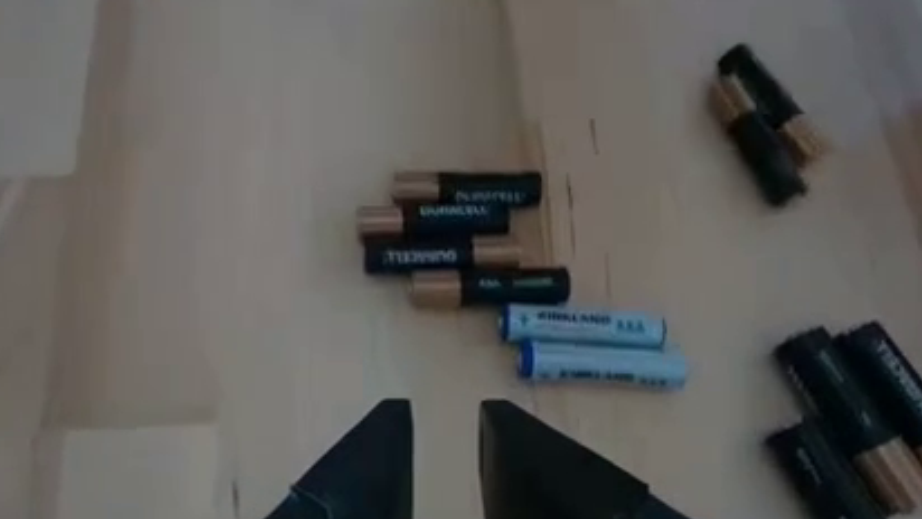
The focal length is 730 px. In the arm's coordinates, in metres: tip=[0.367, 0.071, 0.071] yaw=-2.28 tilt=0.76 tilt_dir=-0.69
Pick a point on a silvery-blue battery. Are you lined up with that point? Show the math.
Silvery-blue battery: at (533, 323)
Going straight down, the gripper lands at: (416, 507)
Error right in the picture ≈ 0.032 m
Error up in the picture ≈ 0.046 m
Picture right, in the arm's axes = (cos(yaw), sin(yaw)) = (cos(-2.28), sin(-2.28)) = (-0.651, -0.759)
Picture up, in the arm's axes = (-sin(yaw), cos(yaw)) = (0.759, -0.651)
Move = error right × picture right + error up × picture up = 0.032 × (-0.651, -0.759) + 0.046 × (0.759, -0.651) = (0.014, -0.054) m
Target = tip + move = (0.367, 0.071) + (0.014, -0.054) = (0.381, 0.017) m
Distance to move = √(0.014² + (-0.054)²) = 0.056 m
Lined up (within 0.02 m)? 0.056 ≥ 0.02, so no
